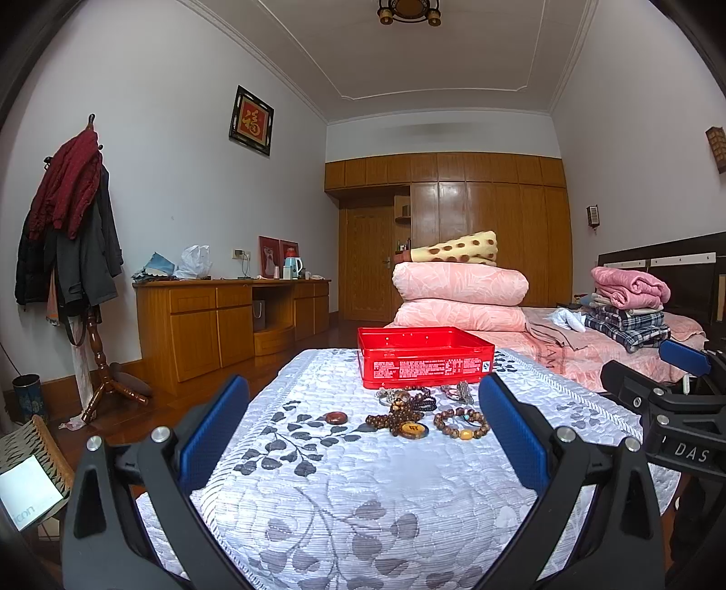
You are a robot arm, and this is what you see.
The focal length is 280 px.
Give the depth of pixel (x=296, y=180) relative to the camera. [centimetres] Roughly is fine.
337 centimetres

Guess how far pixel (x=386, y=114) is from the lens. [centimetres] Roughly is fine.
378 centimetres

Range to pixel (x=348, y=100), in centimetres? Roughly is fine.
339 centimetres

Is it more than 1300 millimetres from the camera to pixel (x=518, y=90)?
yes

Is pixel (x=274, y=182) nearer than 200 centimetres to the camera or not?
no

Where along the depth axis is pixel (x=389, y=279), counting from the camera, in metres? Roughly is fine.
4.39 metres

